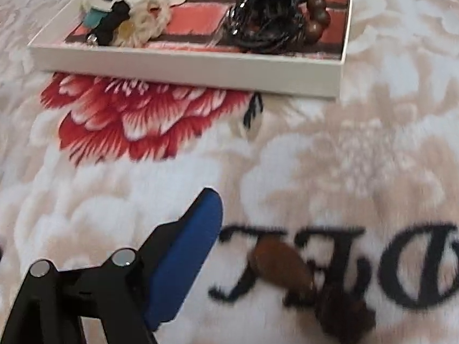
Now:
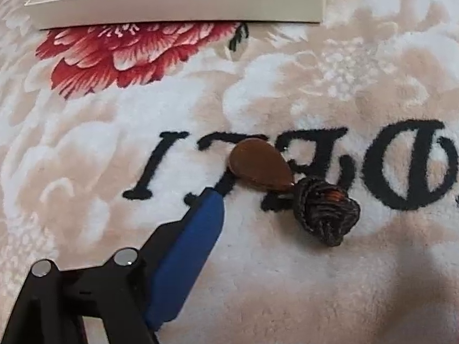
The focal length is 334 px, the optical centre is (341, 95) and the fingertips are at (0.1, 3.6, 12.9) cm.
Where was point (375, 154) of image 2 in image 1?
[390, 257]
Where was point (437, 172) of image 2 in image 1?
[447, 276]
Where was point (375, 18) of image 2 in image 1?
[393, 98]
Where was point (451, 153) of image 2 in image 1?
out of view
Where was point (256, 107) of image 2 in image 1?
[274, 199]
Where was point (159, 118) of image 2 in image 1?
[176, 203]
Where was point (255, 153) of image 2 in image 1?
[276, 254]
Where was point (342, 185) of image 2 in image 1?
[360, 289]
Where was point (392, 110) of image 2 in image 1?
[408, 212]
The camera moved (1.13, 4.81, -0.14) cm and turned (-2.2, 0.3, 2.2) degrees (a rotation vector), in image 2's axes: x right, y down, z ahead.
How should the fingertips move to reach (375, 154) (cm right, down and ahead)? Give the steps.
Match in image 1: (390, 257)
Lens distortion: too large to triangulate
Depth ≈ 16.3 cm
Right of the camera = (x − centre x) × depth / focal length = (375 − 341) × 16.3 / 334 = 1.7 cm
Down from the camera = (y − centre y) × depth / focal length = (154 − 95) × 16.3 / 334 = 2.9 cm
Offset = (right, down, depth) − fingertips = (1.7, 2.9, 16.3) − (0.1, 3.6, 12.9) = (1.6, -0.7, 3.4) cm
Between the fingers? no
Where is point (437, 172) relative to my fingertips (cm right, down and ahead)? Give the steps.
Match in image 1: (447, 276)
Lens distortion: too large to triangulate
Depth ≈ 15.3 cm
Right of the camera ≈ 4.6 cm
Down from the camera ≈ 3.7 cm
Offset = (right, down, depth) − fingertips = (4.6, 3.7, 15.3) − (0.1, 3.6, 12.9) = (4.5, 0.1, 2.4) cm
Between the fingers? no
